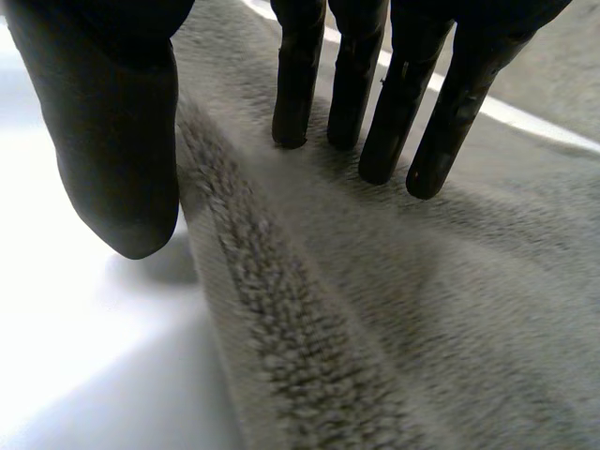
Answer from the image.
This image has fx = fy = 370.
Is the spot at <492, 90> at less than 90 centimeters from the camera?
=> yes
Tell me how far into the scene the spot at <524, 86> sits, measured from the camera. (Unit: cm)
=> That's 59 centimeters.
What's the z-distance of the spot at <501, 100> from the camera in cm?
=> That's 62 centimeters.
Guess how far the spot at <577, 113> is from the lens. (Unit: cm)
=> I'd say 56 centimeters.
